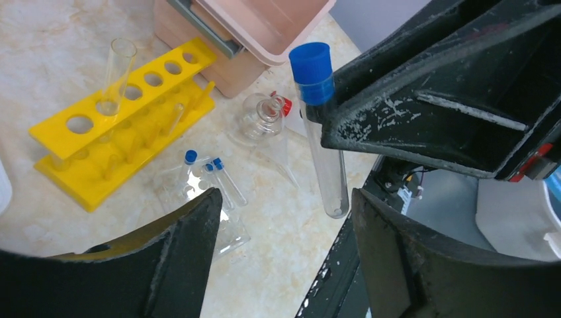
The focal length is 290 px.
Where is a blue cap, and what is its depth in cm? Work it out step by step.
Position in the image: (310, 57)
Endpoints: (308, 43), (316, 104)
Apparent span = sqrt((316 - 308)^2 + (104 - 43)^2) = 62 px
Real span: about 1.9 cm
Depth = focal length * real span / apparent span = 290 * 1.9 / 62 = 8.9 cm
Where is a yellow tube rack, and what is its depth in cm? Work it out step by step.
Position in the image: (100, 154)
Endpoints: (51, 178), (206, 46)
Apparent span = sqrt((206 - 51)^2 + (178 - 46)^2) = 204 px
Real span: about 24.4 cm
Depth = focal length * real span / apparent span = 290 * 24.4 / 204 = 34.7 cm
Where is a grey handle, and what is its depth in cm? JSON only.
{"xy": [228, 46], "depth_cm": 37.2}
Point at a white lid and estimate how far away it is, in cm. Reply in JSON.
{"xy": [4, 182], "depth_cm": 28.5}
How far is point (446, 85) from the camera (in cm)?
10.1
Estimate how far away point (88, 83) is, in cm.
37.8
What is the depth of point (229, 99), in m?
0.500
